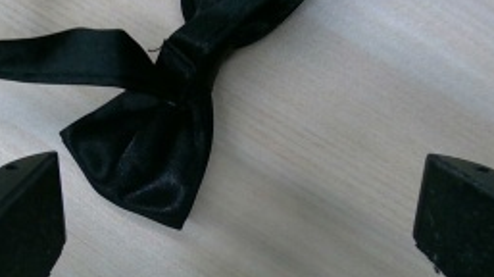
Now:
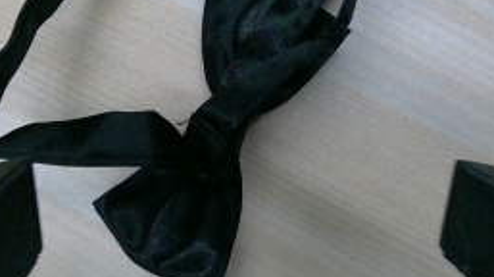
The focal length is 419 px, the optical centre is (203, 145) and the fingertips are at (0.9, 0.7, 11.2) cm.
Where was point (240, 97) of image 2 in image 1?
[213, 23]
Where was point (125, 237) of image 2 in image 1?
[92, 169]
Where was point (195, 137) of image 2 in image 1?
[166, 65]
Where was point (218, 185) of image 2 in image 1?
[187, 116]
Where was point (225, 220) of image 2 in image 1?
[194, 155]
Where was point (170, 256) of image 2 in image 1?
[135, 189]
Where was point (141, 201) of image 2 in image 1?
[109, 132]
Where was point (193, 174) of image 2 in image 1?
[161, 101]
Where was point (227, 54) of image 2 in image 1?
out of view
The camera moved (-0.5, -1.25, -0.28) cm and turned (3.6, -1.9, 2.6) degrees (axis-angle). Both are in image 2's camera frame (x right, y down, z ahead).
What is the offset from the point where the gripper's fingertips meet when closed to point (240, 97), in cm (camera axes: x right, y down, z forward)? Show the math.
In image 1: (213, 23)
Lens distortion: small
With the camera's turn undone = (213, 23) rotated by (-3.6, 1.9, -2.6) degrees = (222, 50)
Parallax in y = 50 − 97 = -47 px
Pixels from centre = 50 − 145 = -95 px
Depth = (focal length × move down − pixels from centre × move ahead) ÷ parallax = (419 × (-1.25) − (-95) × (-0.28)) ÷ (-47) = (-523.75 − 26.6) ÷ (-47) = -550.35 ÷ (-47) = 11.7 cm
Right of the camera = (x − centre x) × depth ÷ focal length = (240 − 203) × 11.7 ÷ 419 = 1.0 cm
Down from the camera = (y − centre y) × depth ÷ focal length = (97 − 145) × 11.7 ÷ 419 = -1.3 cm
From the fingertips = (right, down, depth) − fingertips = (1.0, -1.3, 11.7) − (0.9, 0.7, 11.2) = (0.1, -2.0, 0.5) cm
Would the fingertips close on that exact spot? maybe
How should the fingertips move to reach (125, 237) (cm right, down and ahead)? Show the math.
In image 1: (92, 169)
Lens distortion: small
With the camera's turn undone = (92, 169) rotated by (-3.6, 1.9, -2.6) degrees = (108, 200)
Parallax in y = 200 − 237 = -37 px
Pixels from centre = 200 − 145 = 55 px
Depth = (focal length × move down − pixels from centre × move ahead) ÷ parallax = (419 × (-1.25) − 55 × (-0.28)) ÷ (-37) = (-523.75 − (-15.4)) ÷ (-37) = -508.35 ÷ (-37) = 13.7 cm
Right of the camera = (x − centre x) × depth ÷ focal length = (125 − 203) × 13.7 ÷ 419 = -2.6 cm
Down from the camera = (y − centre y) × depth ÷ focal length = (237 − 145) × 13.7 ÷ 419 = 3.0 cm
From the fingertips = (right, down, depth) − fingertips = (-2.6, 3.0, 13.7) − (0.9, 0.7, 11.2) = (-3.5, 2.3, 2.5) cm
Would the fingertips close on that exact spot? no
